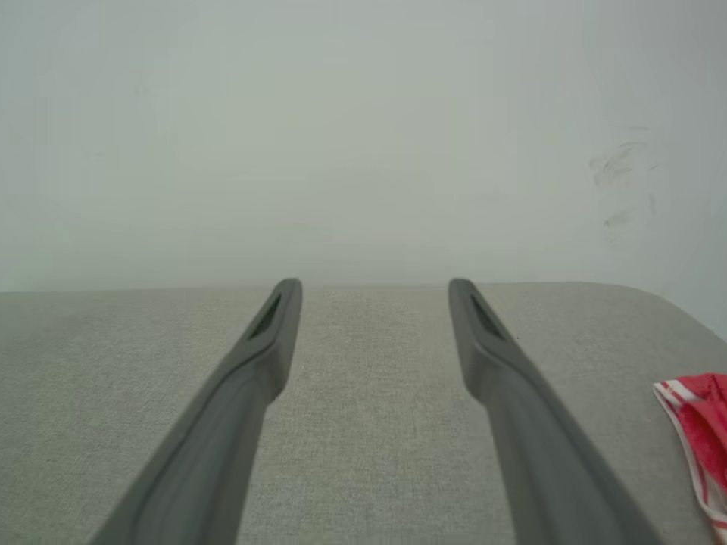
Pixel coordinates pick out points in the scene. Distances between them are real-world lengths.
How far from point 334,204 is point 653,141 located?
0.496 meters

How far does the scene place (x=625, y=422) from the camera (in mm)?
255

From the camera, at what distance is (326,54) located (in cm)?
51.8

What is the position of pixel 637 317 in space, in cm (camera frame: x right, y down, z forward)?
(28.9, 4.8, 37.8)

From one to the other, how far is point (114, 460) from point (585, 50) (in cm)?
68.7

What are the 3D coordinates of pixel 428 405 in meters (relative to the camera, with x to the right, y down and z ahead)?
(0.049, 0.100, 0.276)

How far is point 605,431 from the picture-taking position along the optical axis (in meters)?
0.249

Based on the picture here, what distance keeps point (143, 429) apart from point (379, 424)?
6.79 inches

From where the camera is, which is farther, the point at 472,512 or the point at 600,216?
the point at 600,216

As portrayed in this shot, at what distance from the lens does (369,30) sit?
0.501 m

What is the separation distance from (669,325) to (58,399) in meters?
0.569

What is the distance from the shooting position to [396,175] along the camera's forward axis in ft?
1.913

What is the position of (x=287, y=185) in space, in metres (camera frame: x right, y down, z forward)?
(-0.124, -0.143, 0.603)

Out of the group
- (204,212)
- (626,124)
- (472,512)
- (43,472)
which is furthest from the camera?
(204,212)

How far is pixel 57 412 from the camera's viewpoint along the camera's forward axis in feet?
0.940

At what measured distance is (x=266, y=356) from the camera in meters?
0.081

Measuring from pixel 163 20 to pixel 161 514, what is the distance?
2.163ft

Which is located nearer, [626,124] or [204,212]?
[626,124]

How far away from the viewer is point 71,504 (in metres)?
0.220

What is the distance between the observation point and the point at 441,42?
0.501 metres

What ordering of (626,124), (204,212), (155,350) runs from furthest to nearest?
(204,212)
(626,124)
(155,350)

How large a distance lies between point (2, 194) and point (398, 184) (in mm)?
722

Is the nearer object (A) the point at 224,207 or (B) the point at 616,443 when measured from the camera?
(B) the point at 616,443
